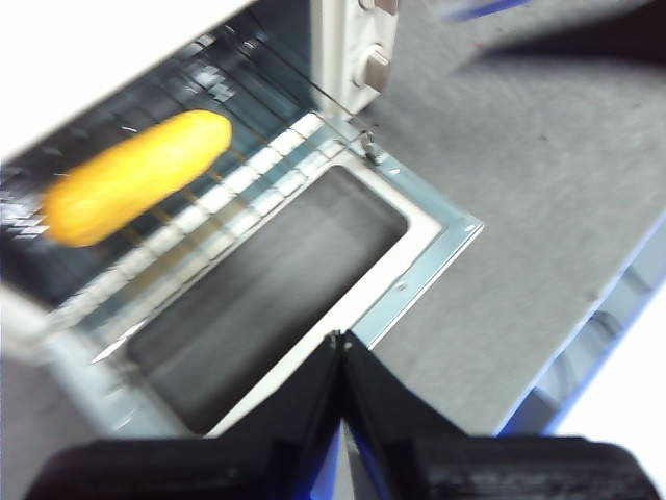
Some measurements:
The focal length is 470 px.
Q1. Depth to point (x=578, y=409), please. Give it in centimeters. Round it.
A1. 36 centimetres

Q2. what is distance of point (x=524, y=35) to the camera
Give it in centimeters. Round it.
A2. 53 centimetres

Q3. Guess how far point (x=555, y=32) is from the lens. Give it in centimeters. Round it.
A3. 54 centimetres

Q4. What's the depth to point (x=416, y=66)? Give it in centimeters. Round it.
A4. 51 centimetres

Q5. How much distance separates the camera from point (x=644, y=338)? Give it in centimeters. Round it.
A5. 39 centimetres

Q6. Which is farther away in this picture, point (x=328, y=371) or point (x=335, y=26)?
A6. point (x=335, y=26)

